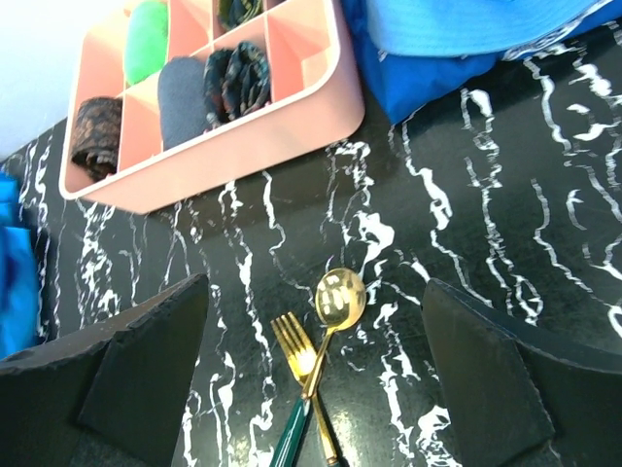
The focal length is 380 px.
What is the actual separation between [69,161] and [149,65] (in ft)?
0.41

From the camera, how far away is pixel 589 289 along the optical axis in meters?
0.23

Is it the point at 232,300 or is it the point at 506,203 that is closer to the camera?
the point at 506,203

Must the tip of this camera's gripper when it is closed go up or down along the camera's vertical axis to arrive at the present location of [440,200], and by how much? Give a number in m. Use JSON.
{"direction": "up", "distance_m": 0.047}

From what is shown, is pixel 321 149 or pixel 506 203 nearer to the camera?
pixel 506 203

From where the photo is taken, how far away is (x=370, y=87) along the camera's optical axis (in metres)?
0.33

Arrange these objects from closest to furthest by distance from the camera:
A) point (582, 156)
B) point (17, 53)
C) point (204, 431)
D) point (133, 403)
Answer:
point (133, 403)
point (582, 156)
point (204, 431)
point (17, 53)

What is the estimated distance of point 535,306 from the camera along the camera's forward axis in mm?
241

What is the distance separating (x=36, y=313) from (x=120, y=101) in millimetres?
291

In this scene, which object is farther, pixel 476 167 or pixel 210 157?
pixel 210 157

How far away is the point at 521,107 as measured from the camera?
0.906 ft

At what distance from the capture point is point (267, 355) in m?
0.32

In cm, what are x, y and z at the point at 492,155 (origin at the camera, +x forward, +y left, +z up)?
(27.7, -13.0, 6.0)

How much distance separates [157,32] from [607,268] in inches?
17.50

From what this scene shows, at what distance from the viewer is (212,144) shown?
12.19 inches

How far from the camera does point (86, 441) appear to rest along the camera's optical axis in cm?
7.3

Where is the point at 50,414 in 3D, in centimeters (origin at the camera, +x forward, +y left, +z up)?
(6.3, 4.5, -3.0)

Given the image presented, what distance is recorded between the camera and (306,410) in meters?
0.28

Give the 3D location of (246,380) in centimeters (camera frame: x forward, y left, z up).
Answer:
(32.0, 5.8, -12.1)

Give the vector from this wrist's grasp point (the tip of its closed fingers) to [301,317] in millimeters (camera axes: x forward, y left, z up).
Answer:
(163, 9, -46)

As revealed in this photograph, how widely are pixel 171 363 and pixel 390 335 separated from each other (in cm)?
19.3

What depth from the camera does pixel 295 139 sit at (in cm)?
32.0

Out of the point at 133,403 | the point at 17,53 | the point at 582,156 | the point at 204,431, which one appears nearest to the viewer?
the point at 133,403

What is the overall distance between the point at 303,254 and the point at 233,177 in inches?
4.38

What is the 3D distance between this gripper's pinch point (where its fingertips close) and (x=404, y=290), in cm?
14.9

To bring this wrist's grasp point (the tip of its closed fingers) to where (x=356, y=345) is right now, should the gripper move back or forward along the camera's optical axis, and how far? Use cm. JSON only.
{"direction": "forward", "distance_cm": 13.7}
